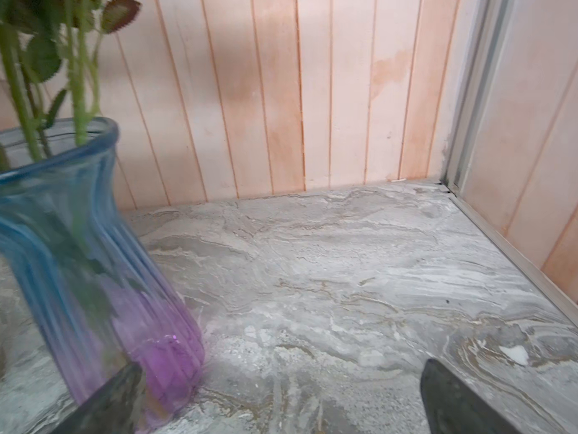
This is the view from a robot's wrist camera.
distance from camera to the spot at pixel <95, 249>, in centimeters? 17 centimeters
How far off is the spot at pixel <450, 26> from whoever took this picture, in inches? 18 inches
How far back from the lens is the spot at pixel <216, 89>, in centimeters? 47 centimeters
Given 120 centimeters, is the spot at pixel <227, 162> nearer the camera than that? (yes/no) yes
